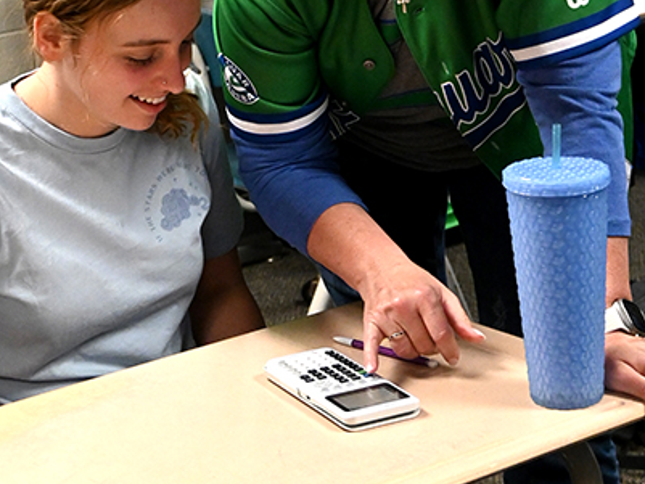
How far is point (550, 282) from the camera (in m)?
1.169
